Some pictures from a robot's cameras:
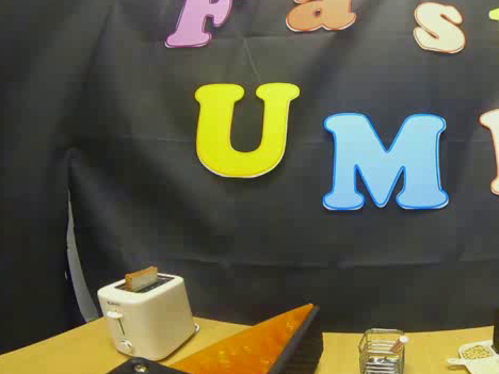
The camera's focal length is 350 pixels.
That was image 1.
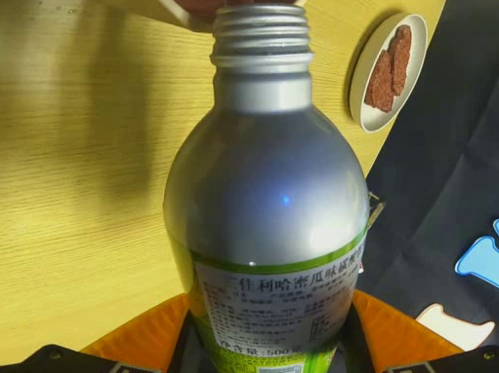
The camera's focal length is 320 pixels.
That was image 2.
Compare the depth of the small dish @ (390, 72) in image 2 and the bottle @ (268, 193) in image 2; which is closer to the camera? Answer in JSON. {"value": "bottle"}
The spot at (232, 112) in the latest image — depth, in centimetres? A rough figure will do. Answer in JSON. {"value_cm": 8}
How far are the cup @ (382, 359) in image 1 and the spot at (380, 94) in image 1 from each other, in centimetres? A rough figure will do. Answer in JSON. {"value_cm": 75}
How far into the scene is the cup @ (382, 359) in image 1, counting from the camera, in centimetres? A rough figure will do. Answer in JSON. {"value_cm": 49}
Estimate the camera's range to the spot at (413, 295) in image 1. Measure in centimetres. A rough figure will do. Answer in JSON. {"value_cm": 76}
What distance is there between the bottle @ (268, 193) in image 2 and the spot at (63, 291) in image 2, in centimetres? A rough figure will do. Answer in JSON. {"value_cm": 31}
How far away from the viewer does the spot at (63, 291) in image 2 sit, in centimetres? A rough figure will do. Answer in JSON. {"value_cm": 28}
